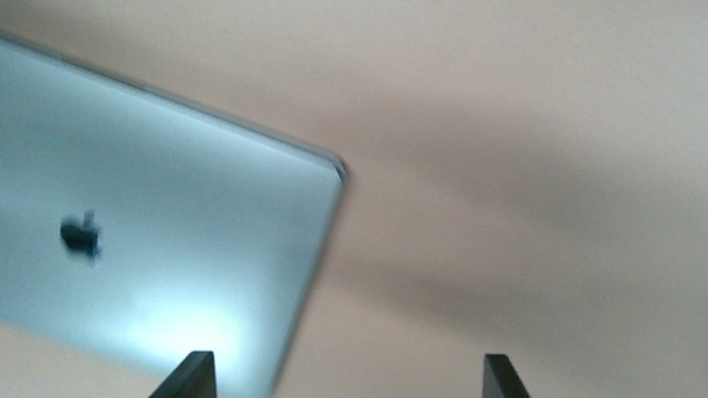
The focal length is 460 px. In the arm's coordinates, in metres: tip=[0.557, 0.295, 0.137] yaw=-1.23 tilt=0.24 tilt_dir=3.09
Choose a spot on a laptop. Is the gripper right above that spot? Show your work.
Laptop: pixel (164, 225)
Going straight down, the gripper lands at: (384, 218)
Gap right in the picture ≈ -0.143 m
Gap up in the picture ≈ -0.005 m
Picture right, in the arm's axes = (cos(yaw), sin(yaw)) = (cos(-1.23), sin(-1.23)) = (0.334, -0.942)
Picture up, in the arm's axes = (-sin(yaw), cos(yaw)) = (0.942, 0.334)
Move = gap right × picture right + gap up × picture up = -0.143 × (0.334, -0.942) + (-0.005) × (0.942, 0.334) = (-0.052, 0.133) m
New position = tip + move = (0.557, 0.295) + (-0.052, 0.133) = (0.505, 0.428) m
Distance to move = √((-0.052)² + 0.133²) = 0.143 m
Lined up (within 0.02 m)? 0.143 ≥ 0.02, so no
